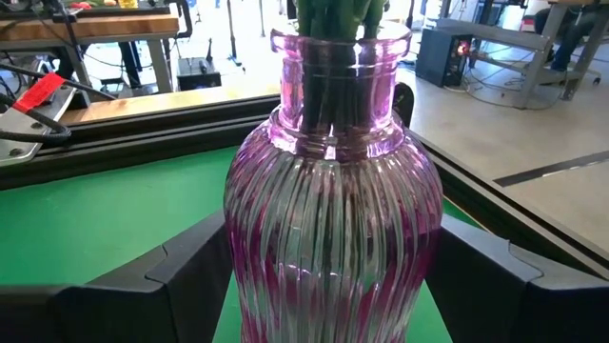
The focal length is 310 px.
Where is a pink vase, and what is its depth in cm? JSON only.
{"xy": [333, 195], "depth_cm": 6.9}
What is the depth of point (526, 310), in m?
0.061
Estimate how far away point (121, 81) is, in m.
2.462
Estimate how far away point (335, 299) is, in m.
0.075
